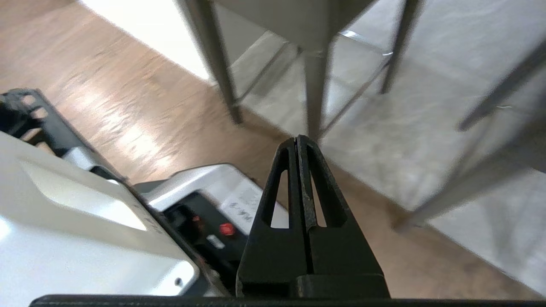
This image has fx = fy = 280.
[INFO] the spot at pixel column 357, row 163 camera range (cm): 90.3
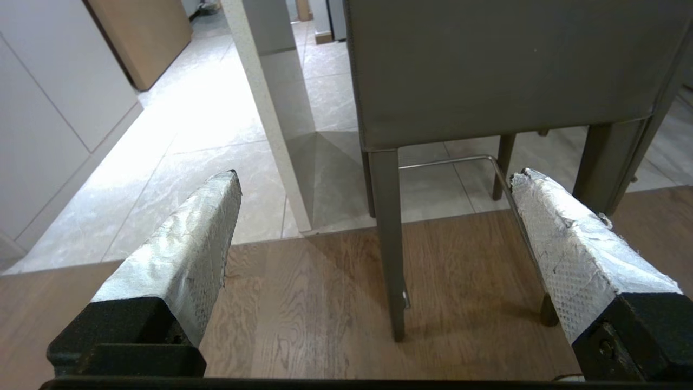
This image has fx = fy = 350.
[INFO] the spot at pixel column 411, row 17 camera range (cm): 36.0
